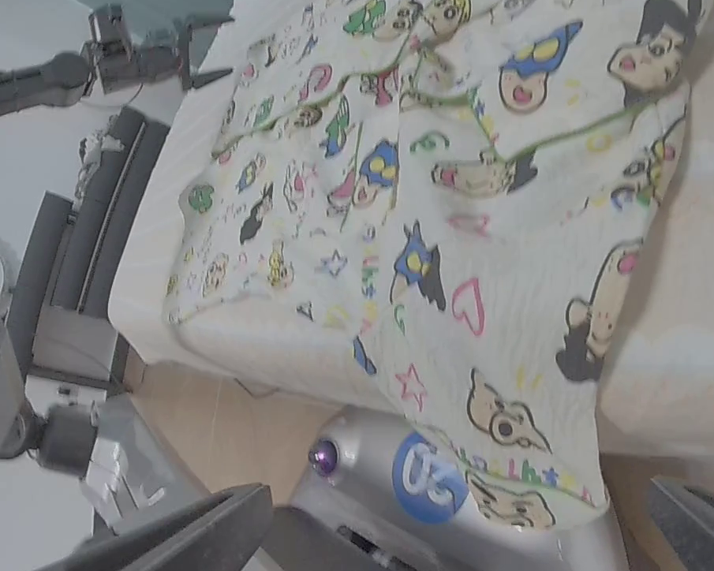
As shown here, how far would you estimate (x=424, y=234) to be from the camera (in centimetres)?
19.0

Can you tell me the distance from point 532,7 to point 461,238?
6.86 inches

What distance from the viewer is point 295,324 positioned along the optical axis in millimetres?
304

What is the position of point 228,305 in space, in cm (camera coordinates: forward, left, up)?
(40.2, 12.7, -1.9)

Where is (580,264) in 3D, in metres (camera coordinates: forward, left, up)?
(0.133, -0.080, 0.008)

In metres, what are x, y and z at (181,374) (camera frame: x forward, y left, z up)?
(1.672, 0.743, -0.362)

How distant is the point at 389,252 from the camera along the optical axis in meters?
0.233

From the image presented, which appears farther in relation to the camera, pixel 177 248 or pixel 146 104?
pixel 146 104

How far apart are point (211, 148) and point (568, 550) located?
70.2 cm

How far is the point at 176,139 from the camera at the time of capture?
0.956 m

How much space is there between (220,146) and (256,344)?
35.1cm

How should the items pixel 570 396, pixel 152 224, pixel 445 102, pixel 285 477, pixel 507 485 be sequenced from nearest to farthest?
pixel 570 396, pixel 507 485, pixel 445 102, pixel 152 224, pixel 285 477

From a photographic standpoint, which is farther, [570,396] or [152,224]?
[152,224]

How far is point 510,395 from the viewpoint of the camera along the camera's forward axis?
155mm

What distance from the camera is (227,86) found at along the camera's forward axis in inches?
28.24

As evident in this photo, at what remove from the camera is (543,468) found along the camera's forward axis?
0.534 ft

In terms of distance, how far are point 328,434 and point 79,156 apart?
2.553 meters

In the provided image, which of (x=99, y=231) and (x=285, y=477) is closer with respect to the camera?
(x=285, y=477)

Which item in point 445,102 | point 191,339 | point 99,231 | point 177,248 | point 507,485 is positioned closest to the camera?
point 507,485

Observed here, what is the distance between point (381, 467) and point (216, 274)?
10.66 inches

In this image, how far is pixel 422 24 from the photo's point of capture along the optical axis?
26.9 centimetres

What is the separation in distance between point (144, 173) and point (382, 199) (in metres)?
2.436

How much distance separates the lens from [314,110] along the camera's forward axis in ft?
1.223
